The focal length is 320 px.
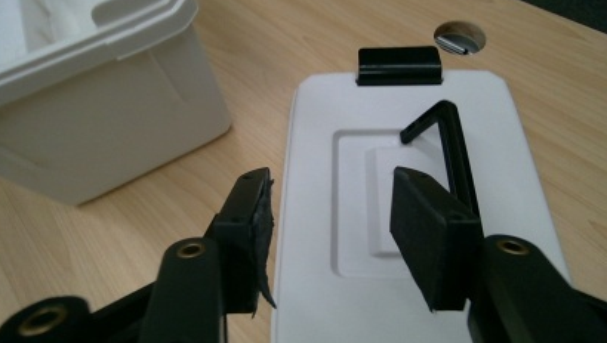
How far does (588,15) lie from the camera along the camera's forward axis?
1162mm

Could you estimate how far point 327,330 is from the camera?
19.0 cm

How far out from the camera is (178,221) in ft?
0.837

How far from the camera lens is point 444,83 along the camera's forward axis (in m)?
0.269

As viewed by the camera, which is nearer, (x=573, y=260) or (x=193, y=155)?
(x=573, y=260)

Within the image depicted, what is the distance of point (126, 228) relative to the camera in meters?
0.256

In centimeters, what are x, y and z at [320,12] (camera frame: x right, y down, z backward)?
(1.9, -17.7, -35.6)

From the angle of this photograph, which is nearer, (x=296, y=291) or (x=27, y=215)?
(x=296, y=291)

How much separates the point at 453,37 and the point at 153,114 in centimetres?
29.0

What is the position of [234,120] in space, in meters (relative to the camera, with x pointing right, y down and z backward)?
(-0.063, -0.047, -0.296)

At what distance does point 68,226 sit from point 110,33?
0.583 feet

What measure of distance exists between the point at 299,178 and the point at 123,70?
130 mm

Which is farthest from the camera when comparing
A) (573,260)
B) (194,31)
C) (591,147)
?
(591,147)

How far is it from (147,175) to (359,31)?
251 mm

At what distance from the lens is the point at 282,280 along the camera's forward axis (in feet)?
0.670

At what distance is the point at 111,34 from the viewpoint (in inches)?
6.51

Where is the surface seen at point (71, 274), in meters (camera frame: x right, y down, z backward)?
(-0.176, 0.078, -0.243)

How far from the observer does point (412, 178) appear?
9.2 centimetres

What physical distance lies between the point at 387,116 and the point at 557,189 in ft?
0.453

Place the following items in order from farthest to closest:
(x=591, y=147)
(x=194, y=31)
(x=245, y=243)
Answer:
(x=591, y=147) > (x=194, y=31) > (x=245, y=243)

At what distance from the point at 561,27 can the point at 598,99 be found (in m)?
0.091

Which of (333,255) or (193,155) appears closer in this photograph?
(333,255)

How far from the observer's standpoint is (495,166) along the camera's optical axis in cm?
23.5
